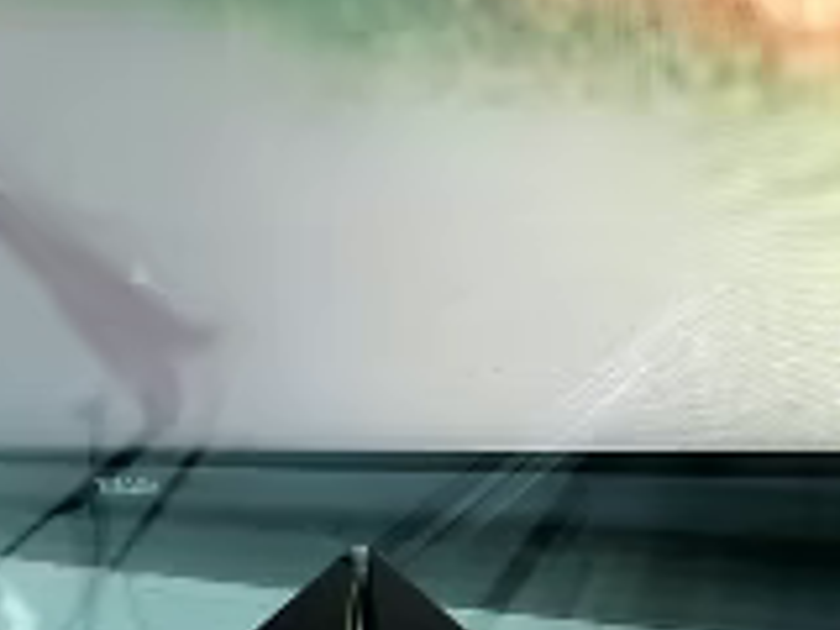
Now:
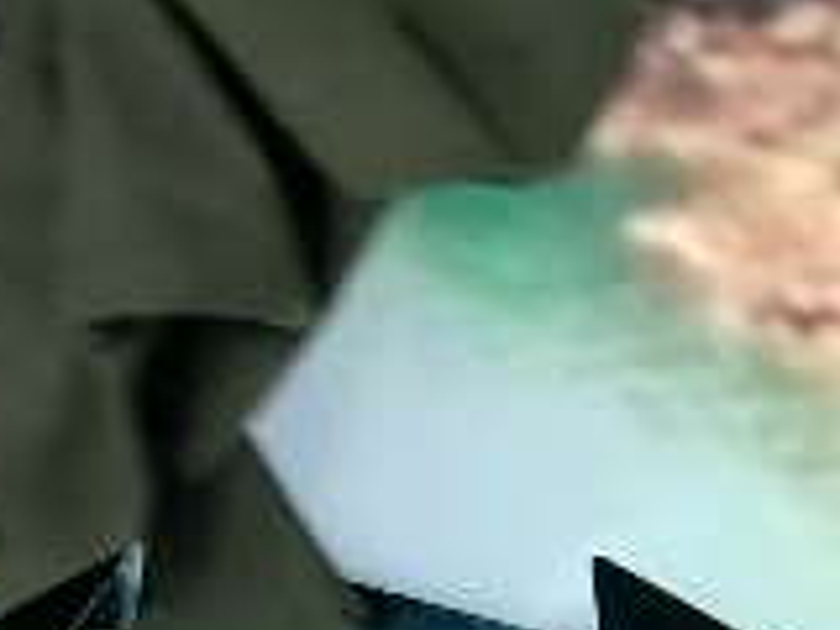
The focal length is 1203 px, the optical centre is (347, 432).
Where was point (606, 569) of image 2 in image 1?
on the gripper
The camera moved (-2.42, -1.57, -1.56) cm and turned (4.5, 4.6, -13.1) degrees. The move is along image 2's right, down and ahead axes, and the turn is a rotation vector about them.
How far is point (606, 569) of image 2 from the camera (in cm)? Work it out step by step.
Match in image 1: it moves with the camera, so can't triangulate
Depth by eye ≈ 19.6 cm
